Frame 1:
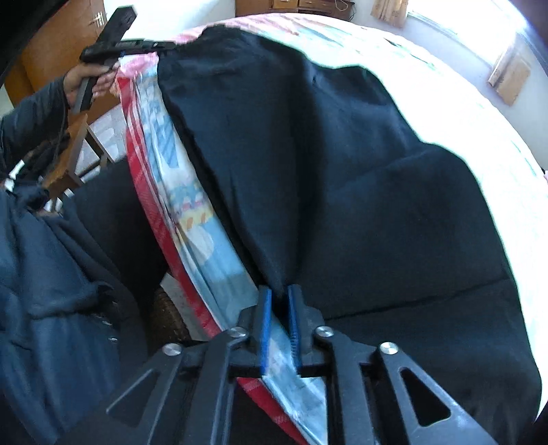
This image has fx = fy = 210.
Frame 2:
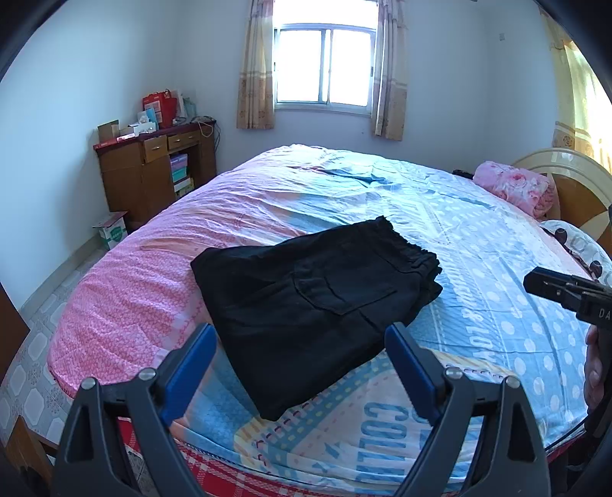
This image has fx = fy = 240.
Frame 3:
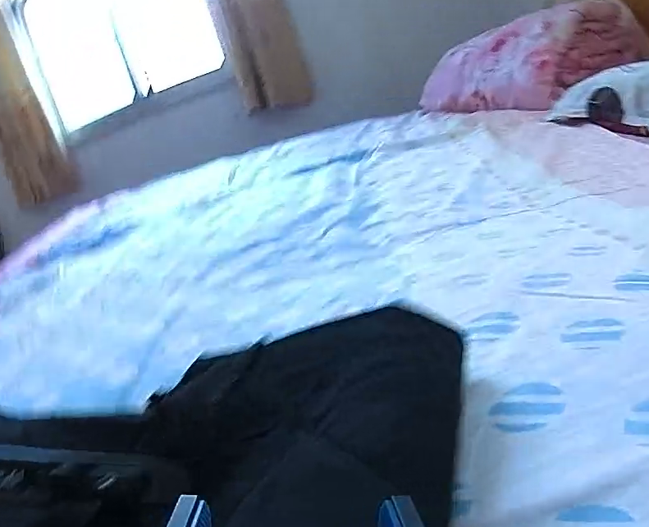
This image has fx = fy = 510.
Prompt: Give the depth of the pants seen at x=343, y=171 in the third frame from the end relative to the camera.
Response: ~15.4 cm

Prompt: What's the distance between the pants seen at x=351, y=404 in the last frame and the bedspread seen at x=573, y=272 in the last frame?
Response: ~17.6 cm

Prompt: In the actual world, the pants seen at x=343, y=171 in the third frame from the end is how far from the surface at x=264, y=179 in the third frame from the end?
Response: ~6.2 cm

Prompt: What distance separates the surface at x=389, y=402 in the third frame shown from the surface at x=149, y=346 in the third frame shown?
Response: ~29.1 cm

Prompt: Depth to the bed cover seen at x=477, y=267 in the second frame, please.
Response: ~36.6 cm

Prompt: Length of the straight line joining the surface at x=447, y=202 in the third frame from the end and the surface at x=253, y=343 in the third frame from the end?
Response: ~18.5 cm

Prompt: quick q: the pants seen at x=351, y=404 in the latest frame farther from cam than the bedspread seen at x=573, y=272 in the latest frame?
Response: no

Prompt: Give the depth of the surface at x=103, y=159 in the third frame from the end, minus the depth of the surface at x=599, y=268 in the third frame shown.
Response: 41.1 cm

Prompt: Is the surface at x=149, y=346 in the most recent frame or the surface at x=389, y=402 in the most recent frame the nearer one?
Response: the surface at x=389, y=402 in the most recent frame

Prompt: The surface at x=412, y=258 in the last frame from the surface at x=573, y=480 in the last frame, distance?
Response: ~29.4 cm

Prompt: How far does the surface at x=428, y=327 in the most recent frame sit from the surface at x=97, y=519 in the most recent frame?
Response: ~15.7 cm

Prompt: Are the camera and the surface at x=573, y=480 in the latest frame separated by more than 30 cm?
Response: no

